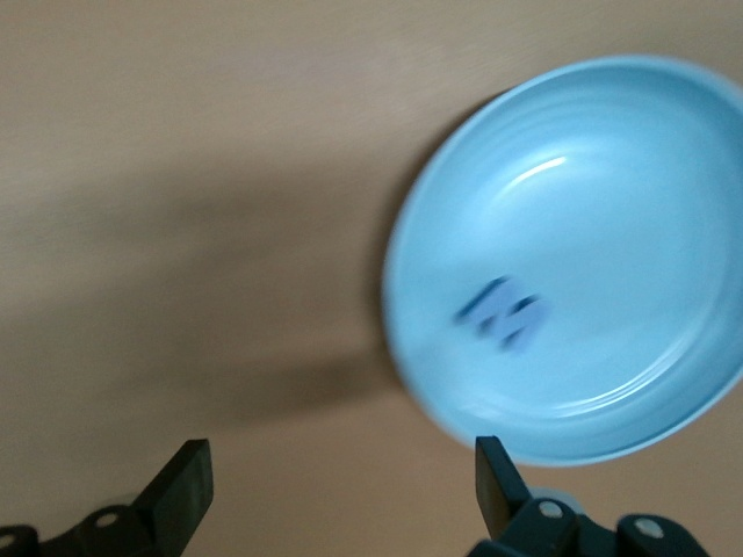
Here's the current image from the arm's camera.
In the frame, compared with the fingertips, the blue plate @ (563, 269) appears higher.
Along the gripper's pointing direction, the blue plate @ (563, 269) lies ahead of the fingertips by 7.0 cm.
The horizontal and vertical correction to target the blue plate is 10.8 cm to the right and 5.7 cm up.
